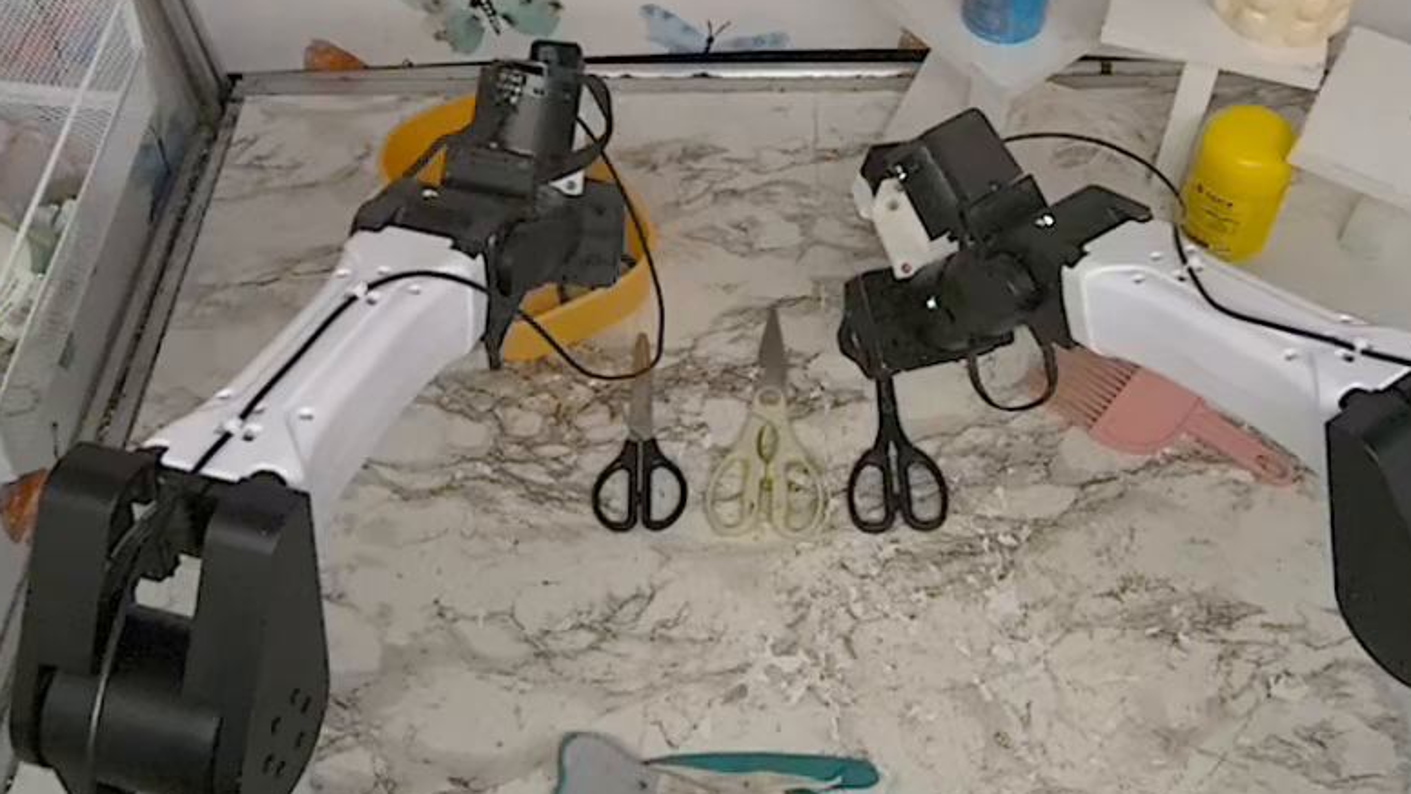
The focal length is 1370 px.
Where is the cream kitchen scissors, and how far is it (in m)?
(769, 472), 0.983 m
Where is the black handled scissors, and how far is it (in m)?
(645, 481), 0.983 m
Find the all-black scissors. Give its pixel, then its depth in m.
(889, 483), 0.983 m
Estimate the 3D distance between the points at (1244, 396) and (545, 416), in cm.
56.3
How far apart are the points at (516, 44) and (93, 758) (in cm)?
85.9
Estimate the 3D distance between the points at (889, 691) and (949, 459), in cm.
17.8
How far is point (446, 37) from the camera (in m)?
1.256
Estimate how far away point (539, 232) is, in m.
0.696
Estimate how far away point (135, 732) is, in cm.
48.0
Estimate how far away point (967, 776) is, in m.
0.859
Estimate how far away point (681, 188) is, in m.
1.166
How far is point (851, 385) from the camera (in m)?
1.036
